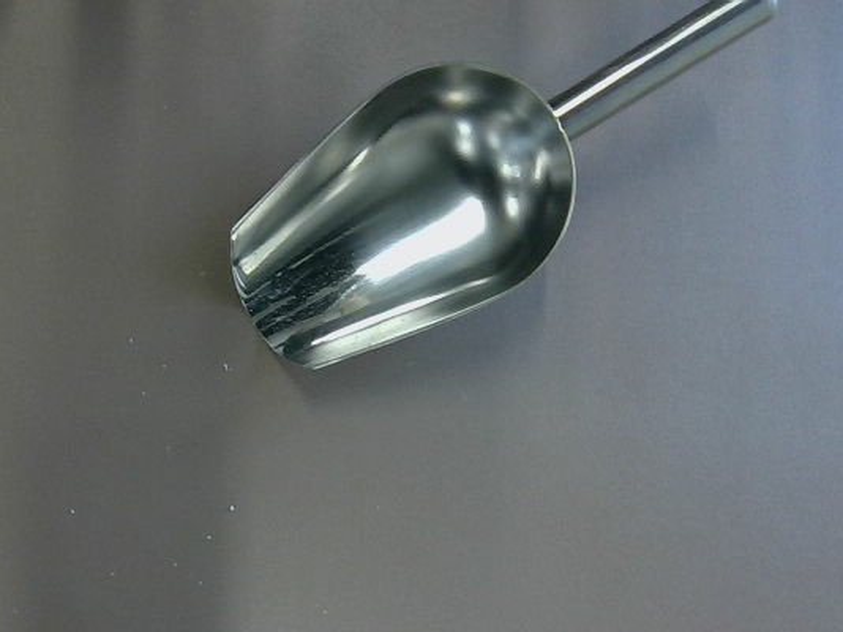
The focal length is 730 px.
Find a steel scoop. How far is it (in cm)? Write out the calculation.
Position in the image: (406, 212)
Edges: (438, 65), (564, 227)
Size in pixels = sqrt((564 - 438)**2 + (227 - 65)**2) = 205 px
Real size ~ 8.2 cm
Depth = focal length * real size / size in pixels = 730 * 8.2 / 205 = 29.2 cm
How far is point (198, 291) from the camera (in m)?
0.33
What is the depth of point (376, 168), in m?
0.30
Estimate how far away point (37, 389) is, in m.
0.33
